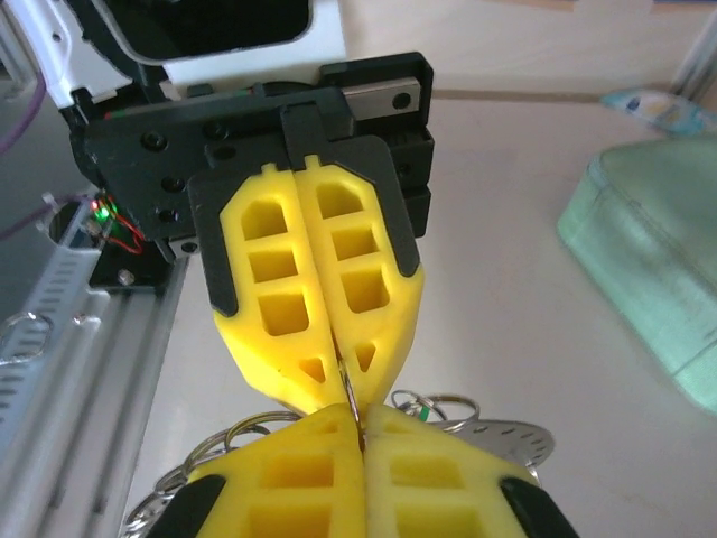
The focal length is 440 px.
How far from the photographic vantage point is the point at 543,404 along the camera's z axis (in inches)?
13.83

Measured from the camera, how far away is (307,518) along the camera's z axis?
6.0cm

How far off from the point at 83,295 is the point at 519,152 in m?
0.53

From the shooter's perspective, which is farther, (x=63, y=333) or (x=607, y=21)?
(x=607, y=21)

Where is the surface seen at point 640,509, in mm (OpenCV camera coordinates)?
(198, 168, 304)

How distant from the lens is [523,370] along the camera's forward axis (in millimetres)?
370

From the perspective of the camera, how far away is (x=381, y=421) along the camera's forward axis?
0.270 feet

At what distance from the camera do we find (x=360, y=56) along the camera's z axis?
654 millimetres

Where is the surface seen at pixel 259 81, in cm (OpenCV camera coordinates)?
(-3.1, -6.0, 13.9)

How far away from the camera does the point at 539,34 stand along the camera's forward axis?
644mm

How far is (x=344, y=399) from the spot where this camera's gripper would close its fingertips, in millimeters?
7

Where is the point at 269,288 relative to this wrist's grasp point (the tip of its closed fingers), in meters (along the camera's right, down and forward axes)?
(-0.021, -0.029, 0.007)

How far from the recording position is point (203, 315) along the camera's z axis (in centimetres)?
39.0

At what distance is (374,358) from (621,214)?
378 millimetres

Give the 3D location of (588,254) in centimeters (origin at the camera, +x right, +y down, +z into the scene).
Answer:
(23.0, -1.4, 43.3)

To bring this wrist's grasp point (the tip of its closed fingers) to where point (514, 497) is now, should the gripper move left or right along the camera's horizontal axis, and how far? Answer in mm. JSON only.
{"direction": "right", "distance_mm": 20}

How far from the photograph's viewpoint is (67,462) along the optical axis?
1.003 ft

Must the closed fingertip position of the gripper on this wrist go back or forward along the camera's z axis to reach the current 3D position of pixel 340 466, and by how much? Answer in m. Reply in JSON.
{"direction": "back", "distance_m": 0.027}

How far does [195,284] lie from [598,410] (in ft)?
1.20

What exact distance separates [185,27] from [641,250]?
0.39 metres

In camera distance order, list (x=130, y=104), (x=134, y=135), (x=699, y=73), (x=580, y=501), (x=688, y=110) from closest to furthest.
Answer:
(x=134, y=135) → (x=580, y=501) → (x=130, y=104) → (x=688, y=110) → (x=699, y=73)

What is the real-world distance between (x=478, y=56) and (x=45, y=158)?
1.991 ft

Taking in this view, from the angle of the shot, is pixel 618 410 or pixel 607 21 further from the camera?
pixel 607 21

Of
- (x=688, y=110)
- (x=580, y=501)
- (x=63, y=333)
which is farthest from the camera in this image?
(x=688, y=110)

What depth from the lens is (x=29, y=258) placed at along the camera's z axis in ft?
1.38

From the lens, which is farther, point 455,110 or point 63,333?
point 455,110

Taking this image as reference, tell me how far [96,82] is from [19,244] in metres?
0.21
